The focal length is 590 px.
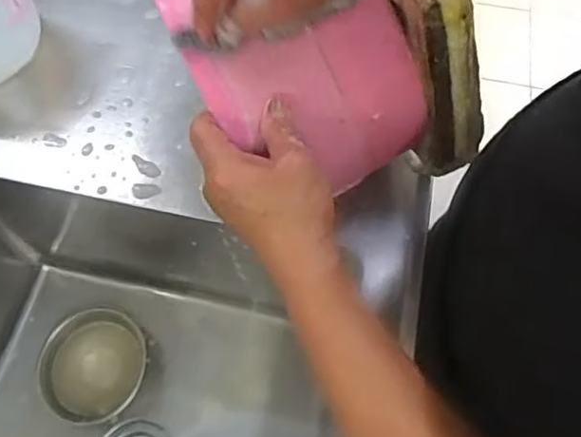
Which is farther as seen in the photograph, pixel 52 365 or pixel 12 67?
pixel 52 365

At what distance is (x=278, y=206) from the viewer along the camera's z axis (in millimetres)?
403

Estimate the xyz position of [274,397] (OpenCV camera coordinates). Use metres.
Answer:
(-0.023, 0.257, 0.943)

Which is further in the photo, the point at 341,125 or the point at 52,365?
the point at 52,365

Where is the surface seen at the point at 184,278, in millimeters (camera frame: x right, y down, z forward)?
(-171, 90, 987)

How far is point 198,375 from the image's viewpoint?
96.5 cm

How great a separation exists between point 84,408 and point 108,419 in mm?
39

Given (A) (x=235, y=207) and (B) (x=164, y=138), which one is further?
(B) (x=164, y=138)

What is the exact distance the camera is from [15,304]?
3.315ft

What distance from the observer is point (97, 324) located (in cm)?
95.0

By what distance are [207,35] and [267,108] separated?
0.231ft

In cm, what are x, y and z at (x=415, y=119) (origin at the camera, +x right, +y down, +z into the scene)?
(10.9, -8.8, 50.8)

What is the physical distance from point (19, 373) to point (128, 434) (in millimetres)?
214

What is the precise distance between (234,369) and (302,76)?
612 millimetres

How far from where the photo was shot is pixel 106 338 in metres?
0.949

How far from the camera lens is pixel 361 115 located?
47.9cm

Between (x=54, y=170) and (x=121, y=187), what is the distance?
3.30 inches

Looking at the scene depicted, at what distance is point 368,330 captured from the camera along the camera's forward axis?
1.299 ft

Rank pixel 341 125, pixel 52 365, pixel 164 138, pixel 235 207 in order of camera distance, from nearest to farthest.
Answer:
pixel 235 207 → pixel 341 125 → pixel 164 138 → pixel 52 365

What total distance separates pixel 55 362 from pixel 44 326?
0.164 m

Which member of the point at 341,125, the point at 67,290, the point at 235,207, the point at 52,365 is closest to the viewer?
the point at 235,207

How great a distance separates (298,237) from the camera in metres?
0.401

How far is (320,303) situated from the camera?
393 millimetres
